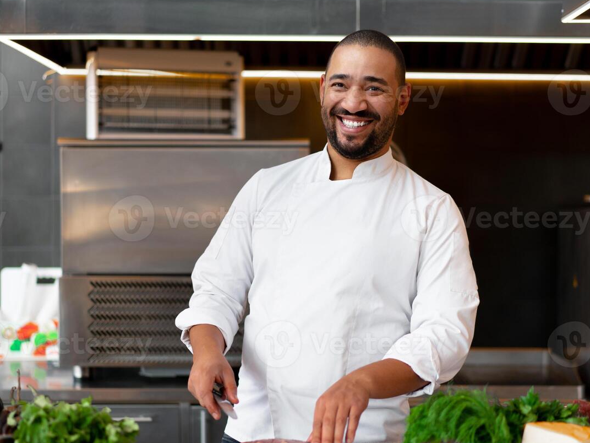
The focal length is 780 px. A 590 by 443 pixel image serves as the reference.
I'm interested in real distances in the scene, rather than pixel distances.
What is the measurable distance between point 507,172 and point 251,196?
1724 mm

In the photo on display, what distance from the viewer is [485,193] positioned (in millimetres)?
3324

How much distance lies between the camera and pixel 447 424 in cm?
127

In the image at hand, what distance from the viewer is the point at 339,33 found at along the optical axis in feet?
8.32

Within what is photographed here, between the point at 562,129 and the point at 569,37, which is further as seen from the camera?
the point at 562,129

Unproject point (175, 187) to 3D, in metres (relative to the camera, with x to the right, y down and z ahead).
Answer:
(-0.43, -0.12, 2.85)

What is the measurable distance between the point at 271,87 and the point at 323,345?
5.82 ft

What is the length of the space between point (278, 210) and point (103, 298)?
3.90 ft

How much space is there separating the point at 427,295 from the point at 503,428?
1.51 feet

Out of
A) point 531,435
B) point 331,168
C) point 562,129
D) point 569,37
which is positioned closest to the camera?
point 531,435

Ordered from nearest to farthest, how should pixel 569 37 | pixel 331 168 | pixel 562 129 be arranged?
pixel 331 168, pixel 569 37, pixel 562 129

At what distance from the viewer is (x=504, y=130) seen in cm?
332

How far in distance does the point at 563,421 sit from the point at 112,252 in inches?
74.5

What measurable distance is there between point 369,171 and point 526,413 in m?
0.73

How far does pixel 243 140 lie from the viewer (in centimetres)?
287

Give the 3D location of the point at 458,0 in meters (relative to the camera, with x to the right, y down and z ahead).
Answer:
(0.53, -0.71, 2.53)

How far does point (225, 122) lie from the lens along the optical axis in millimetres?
2927

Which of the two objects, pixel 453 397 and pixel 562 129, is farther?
pixel 562 129

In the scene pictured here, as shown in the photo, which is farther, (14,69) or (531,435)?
(14,69)

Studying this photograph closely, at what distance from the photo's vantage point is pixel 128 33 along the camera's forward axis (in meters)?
2.54

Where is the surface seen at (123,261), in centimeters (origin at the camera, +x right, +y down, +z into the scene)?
(-62, 14, 285)

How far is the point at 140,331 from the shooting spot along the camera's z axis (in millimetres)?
2826

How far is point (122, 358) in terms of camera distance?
111 inches
